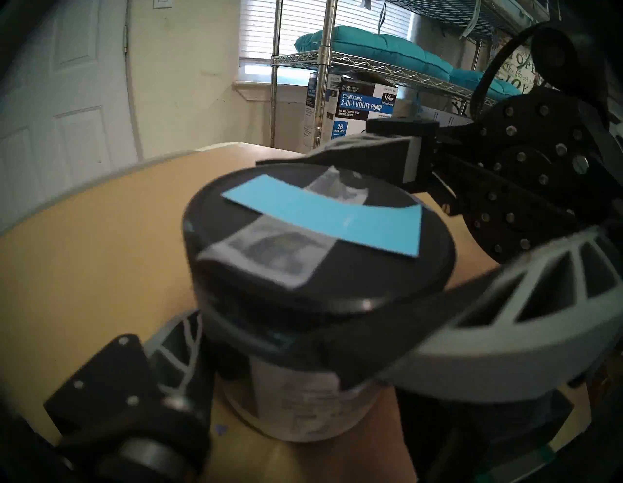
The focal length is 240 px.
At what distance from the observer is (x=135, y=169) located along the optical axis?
0.874 ft

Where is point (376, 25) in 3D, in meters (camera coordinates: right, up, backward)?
(0.320, 1.054, -0.987)

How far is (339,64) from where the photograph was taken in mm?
536

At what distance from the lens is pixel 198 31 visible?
707 mm

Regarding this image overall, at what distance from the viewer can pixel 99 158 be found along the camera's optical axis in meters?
0.82

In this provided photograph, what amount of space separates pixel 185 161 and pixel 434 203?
347 millimetres

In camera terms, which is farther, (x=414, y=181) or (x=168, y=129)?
(x=168, y=129)

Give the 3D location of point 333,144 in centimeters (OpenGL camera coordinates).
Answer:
(1.1, 4.7, -11.2)

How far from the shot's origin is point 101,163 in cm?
83.6

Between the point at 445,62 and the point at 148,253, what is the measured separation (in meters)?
1.02

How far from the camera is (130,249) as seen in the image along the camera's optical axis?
15.5 centimetres

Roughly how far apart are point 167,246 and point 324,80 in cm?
57.4

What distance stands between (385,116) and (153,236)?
0.72 metres

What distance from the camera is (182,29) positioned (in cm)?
68.0

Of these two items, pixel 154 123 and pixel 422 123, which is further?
pixel 154 123

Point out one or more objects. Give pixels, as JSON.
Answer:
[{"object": "lid", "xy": [320, 236]}]

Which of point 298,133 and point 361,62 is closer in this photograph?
point 361,62

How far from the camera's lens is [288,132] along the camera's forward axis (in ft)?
3.34
